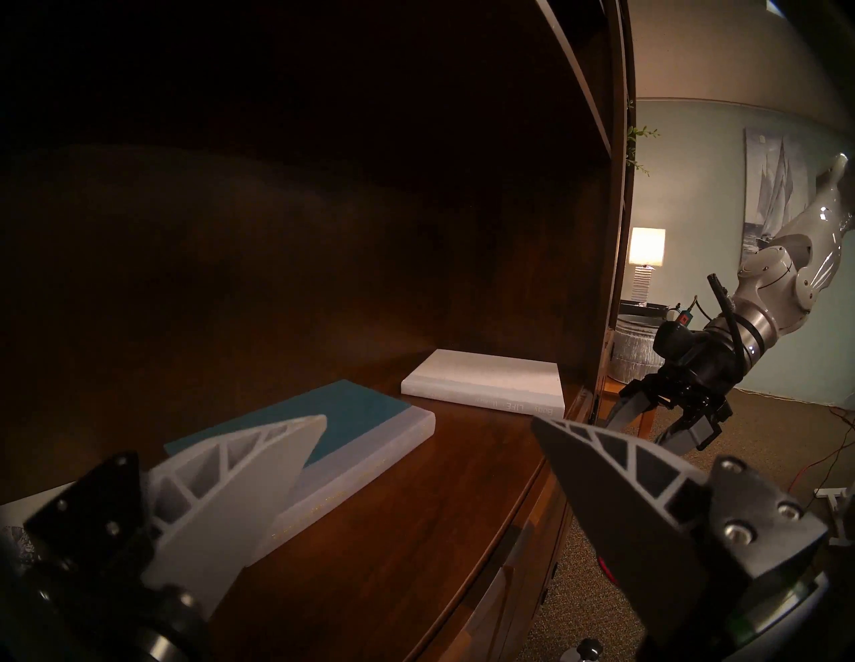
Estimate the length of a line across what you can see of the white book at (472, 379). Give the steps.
Real span: about 23.4 cm
Opposite edges: (413, 371), (561, 391)
Apparent span = sqrt((561 - 413)^2 + (391 - 371)^2) = 149 px
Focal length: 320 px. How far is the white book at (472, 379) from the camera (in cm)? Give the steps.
Depth = focal length * real span / apparent span = 320 * 23.4 / 149 = 50.3 cm
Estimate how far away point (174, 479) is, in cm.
6.2
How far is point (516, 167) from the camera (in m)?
0.57
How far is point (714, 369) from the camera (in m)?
0.31
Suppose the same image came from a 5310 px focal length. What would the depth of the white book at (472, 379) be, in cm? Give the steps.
Depth = focal length * real span / apparent span = 5310 * 23.4 / 149 = 833.9 cm
